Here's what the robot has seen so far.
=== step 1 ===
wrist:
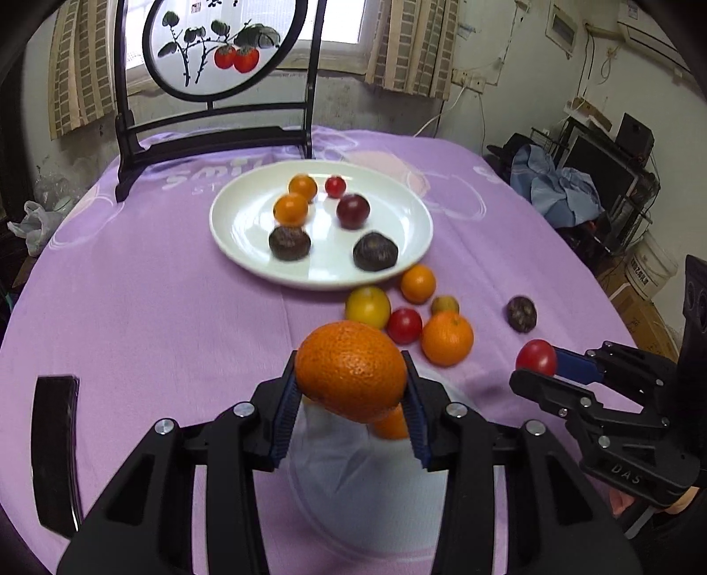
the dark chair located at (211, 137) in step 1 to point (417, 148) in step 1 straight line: 43 cm
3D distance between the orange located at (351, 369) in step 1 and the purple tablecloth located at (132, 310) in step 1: 24 cm
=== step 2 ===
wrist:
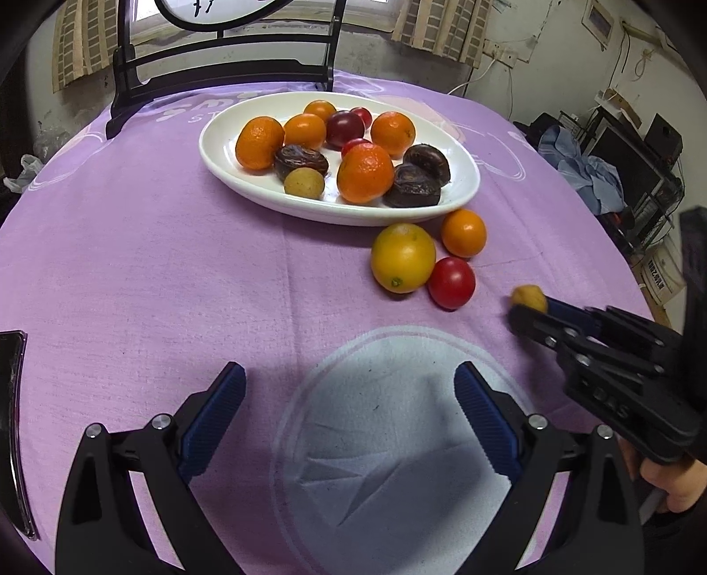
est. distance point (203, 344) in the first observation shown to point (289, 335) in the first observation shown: 7 cm
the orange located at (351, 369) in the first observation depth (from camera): 9 cm
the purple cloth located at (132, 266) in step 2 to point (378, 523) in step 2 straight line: 20 cm
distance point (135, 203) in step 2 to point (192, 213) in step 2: 7 cm
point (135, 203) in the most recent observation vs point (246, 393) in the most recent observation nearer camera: point (246, 393) in the most recent observation
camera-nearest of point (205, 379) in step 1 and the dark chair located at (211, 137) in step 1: point (205, 379) in step 1
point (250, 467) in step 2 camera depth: 10 cm
